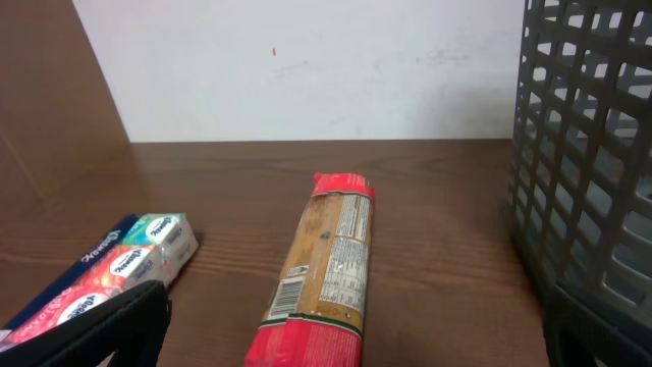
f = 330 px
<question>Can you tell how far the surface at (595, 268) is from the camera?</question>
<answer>Roughly 198 millimetres.</answer>
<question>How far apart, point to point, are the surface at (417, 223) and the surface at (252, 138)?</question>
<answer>I'd say 391 millimetres.</answer>
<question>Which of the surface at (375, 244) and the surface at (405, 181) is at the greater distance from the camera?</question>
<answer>The surface at (405, 181) is more distant.</answer>
